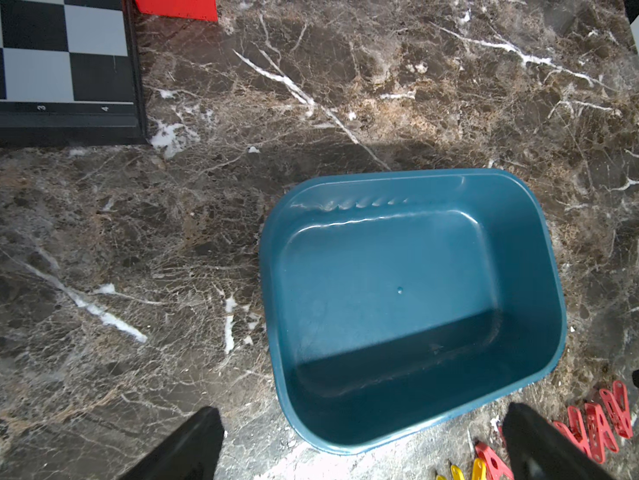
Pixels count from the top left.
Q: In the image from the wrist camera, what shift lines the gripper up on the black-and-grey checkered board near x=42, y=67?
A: Left: 19.8 cm / up: 10.3 cm
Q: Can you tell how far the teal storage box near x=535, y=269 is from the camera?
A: 26.9 cm
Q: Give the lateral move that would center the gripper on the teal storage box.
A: Right: 16.3 cm
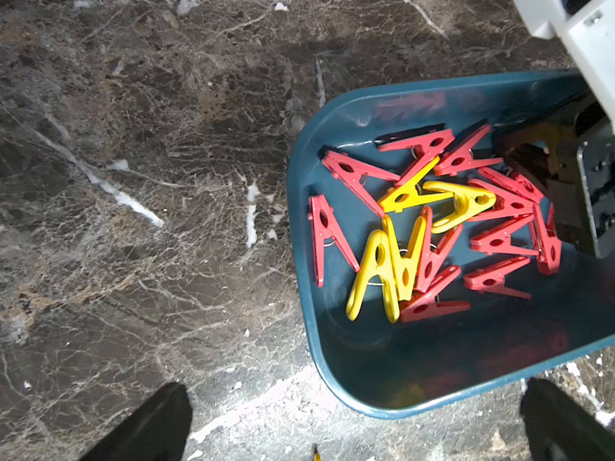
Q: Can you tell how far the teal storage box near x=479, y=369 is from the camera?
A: 20.2 cm
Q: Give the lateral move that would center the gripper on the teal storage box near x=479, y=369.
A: Right: 7.5 cm
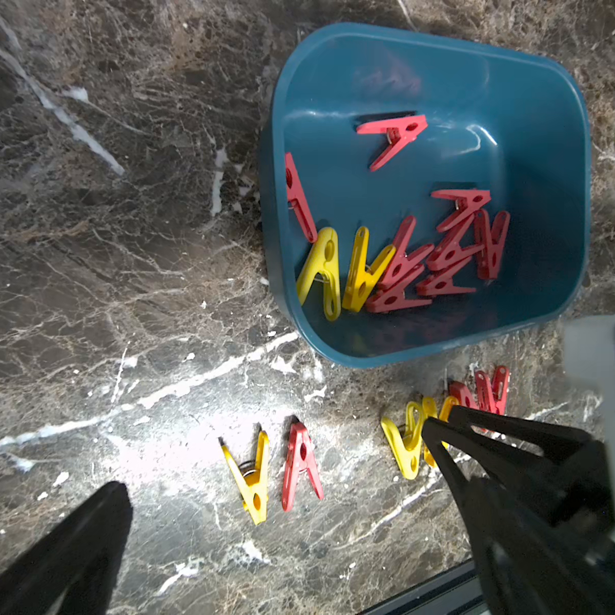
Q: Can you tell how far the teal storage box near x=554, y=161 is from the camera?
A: 26.7 cm
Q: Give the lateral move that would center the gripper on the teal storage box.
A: Right: 20.4 cm
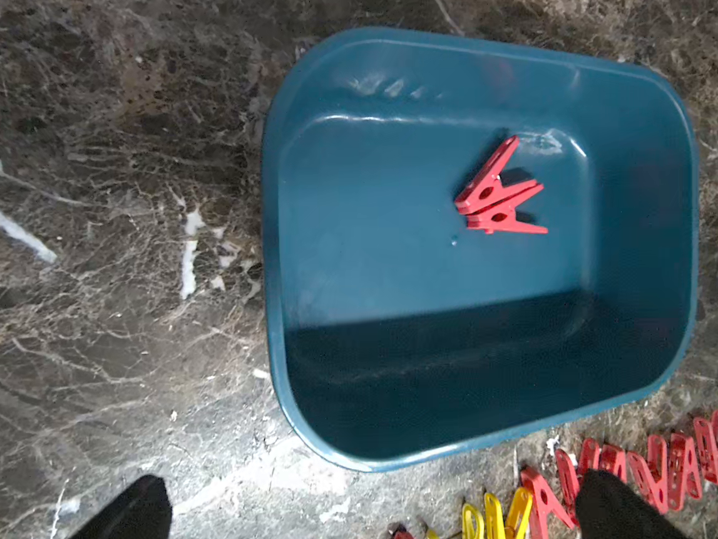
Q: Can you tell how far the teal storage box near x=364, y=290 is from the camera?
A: 23.1 cm
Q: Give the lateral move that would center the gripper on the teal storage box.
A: Left: 0.2 cm
